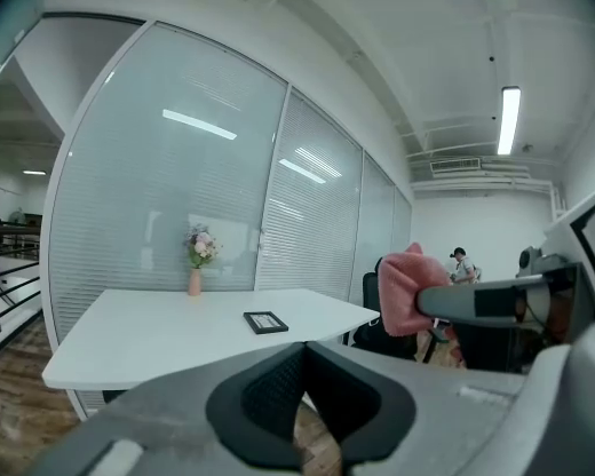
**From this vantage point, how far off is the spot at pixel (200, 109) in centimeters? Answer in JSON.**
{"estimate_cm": 78.7}

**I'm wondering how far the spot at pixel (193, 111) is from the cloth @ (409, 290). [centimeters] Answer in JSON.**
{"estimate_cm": 118.6}

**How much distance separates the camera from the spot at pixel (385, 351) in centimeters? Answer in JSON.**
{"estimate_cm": 108.5}

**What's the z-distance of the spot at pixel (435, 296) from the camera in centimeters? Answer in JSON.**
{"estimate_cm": 11.5}

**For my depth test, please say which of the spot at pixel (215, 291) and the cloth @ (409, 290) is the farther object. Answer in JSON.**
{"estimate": "spot at pixel (215, 291)"}

